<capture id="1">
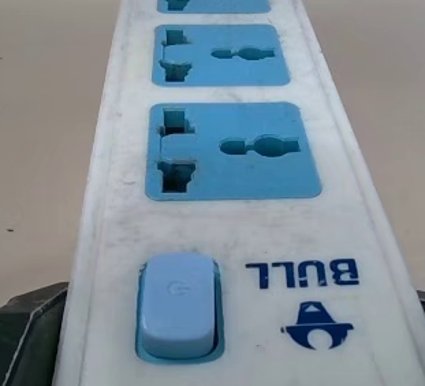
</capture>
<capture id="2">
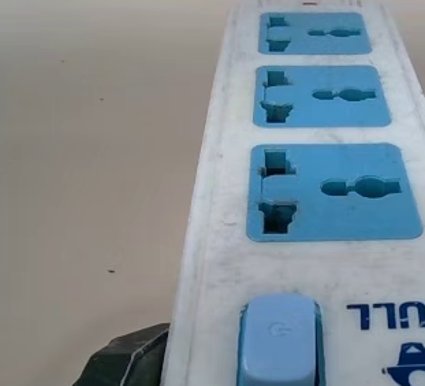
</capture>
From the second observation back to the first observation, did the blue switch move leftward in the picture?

yes

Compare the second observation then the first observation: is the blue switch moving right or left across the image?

left

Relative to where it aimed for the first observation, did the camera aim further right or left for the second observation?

left

